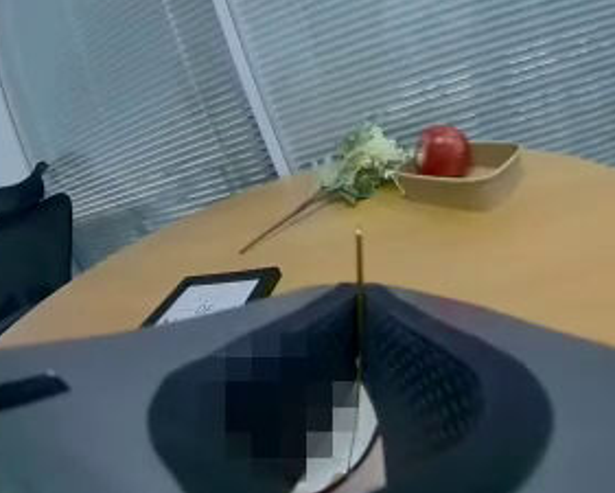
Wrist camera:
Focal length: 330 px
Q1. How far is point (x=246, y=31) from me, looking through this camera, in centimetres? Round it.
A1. The camera is 67 centimetres from point (x=246, y=31).

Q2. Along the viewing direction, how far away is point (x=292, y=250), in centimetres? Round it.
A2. I'd estimate 47 centimetres.

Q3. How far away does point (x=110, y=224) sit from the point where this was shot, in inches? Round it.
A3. It's 47 inches away.

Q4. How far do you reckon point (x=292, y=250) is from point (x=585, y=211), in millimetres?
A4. Best guess: 362 millimetres.

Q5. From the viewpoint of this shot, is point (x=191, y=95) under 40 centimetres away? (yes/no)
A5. no

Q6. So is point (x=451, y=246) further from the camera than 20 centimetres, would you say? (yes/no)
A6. yes

